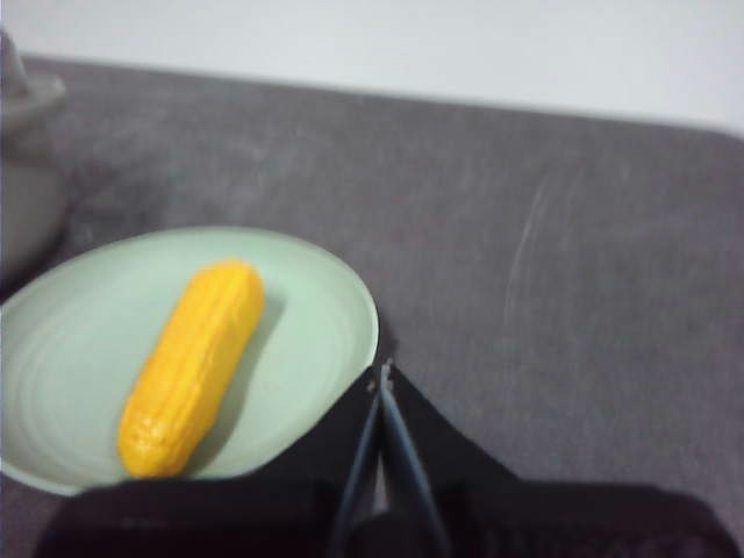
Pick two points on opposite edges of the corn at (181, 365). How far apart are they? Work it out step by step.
Physical span ~ 3.7 cm
Edges: (153, 352), (225, 386)
Apparent span = sqrt((225 - 153)**2 + (386 - 352)**2) = 80 px
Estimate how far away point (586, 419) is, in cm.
27.2
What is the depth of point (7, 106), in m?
0.259
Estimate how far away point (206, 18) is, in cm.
74.8
